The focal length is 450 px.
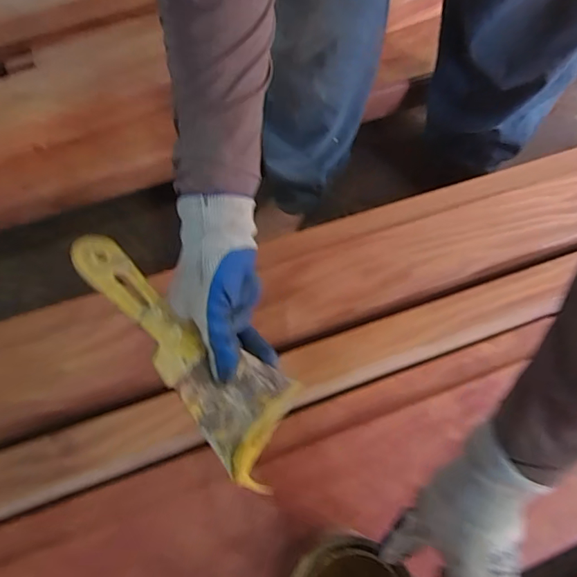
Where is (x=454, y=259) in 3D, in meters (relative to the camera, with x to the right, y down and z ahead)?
(0.215, -0.037, 0.582)

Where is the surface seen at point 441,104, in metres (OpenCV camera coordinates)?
(0.255, -0.307, 0.750)

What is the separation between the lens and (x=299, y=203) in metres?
0.779

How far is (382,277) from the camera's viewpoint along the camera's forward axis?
56.3 centimetres

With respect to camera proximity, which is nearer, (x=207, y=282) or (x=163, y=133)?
(x=207, y=282)

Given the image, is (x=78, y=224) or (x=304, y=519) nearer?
(x=304, y=519)

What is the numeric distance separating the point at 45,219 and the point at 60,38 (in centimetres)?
34.4

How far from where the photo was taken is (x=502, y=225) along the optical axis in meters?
0.607

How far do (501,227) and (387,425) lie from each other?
0.307 m

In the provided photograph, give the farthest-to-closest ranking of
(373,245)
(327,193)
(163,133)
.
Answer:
(327,193), (163,133), (373,245)

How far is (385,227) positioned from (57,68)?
63.7cm

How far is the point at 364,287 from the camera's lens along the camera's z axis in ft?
1.822

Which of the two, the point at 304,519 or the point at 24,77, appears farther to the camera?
the point at 24,77

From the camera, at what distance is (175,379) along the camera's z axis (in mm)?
321

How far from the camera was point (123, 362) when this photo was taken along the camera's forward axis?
50.5 centimetres

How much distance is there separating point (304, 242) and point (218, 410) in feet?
1.043

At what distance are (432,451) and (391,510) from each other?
0.083 metres

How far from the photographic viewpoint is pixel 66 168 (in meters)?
0.719

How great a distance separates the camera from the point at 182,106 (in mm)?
332

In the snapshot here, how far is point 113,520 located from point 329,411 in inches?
10.80

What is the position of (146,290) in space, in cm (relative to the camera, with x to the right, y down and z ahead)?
(-10.8, 0.2, 34.0)

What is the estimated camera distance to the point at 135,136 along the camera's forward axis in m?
0.729

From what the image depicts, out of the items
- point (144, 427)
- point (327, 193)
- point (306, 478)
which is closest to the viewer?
point (144, 427)
